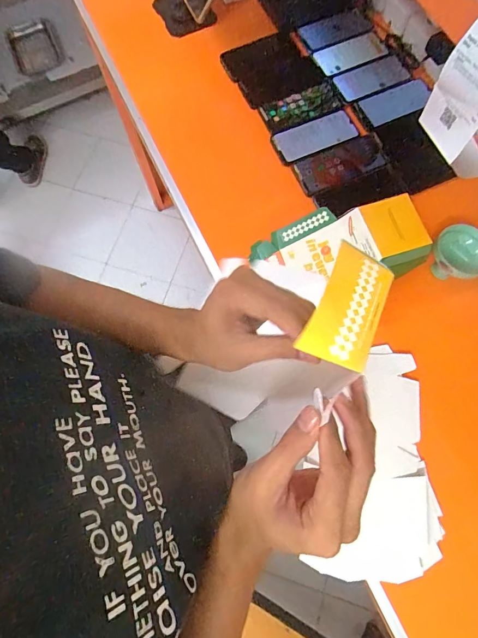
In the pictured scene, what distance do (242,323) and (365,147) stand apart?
1.987 feet

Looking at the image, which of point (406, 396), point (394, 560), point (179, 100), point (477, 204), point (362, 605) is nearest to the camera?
point (394, 560)

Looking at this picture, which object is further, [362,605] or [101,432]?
[362,605]

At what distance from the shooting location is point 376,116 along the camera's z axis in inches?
31.02

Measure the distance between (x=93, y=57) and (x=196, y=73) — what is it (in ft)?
3.215

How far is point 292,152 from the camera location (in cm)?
73.3

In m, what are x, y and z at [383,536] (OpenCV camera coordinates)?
(0.207, 0.310, 0.534)

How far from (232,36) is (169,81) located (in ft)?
0.790

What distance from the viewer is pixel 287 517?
23.6cm

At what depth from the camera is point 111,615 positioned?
19.2cm

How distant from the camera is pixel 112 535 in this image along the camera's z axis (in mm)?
215

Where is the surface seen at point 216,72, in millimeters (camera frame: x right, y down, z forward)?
(-64, -697, 1058)

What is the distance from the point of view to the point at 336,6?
0.815 meters

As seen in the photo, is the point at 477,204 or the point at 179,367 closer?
the point at 179,367

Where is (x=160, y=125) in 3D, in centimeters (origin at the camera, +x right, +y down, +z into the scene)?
(-26.1, -63.8, 123.5)

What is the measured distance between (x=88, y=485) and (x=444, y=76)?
1.754ft

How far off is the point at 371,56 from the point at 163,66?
594 mm

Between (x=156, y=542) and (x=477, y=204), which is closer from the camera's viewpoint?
(x=156, y=542)

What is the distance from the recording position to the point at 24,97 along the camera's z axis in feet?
5.428

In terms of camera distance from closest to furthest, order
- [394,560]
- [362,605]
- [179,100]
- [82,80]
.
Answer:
[394,560]
[179,100]
[362,605]
[82,80]

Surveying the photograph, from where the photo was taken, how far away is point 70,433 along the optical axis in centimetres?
22.6

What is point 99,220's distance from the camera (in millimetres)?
1819

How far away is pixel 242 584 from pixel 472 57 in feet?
1.791
